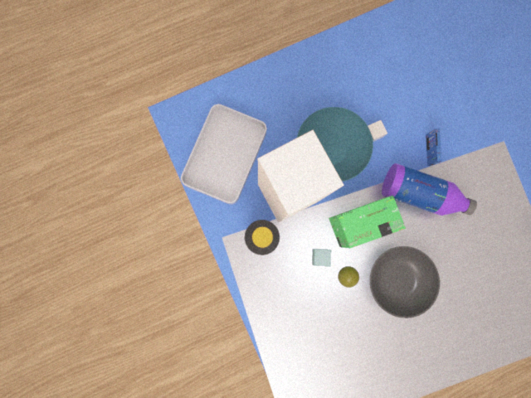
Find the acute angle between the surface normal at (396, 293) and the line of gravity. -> Around 2 deg
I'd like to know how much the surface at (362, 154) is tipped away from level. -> Around 47 deg
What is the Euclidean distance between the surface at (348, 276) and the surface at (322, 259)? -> Around 2 inches
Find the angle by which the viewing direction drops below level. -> Around 84 deg
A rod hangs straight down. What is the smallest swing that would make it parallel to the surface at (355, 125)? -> Around 42 deg
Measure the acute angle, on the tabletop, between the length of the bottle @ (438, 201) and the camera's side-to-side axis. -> Around 19 deg
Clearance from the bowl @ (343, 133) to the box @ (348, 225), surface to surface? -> Around 2 inches
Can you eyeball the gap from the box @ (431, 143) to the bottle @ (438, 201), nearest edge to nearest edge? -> Around 1 inch
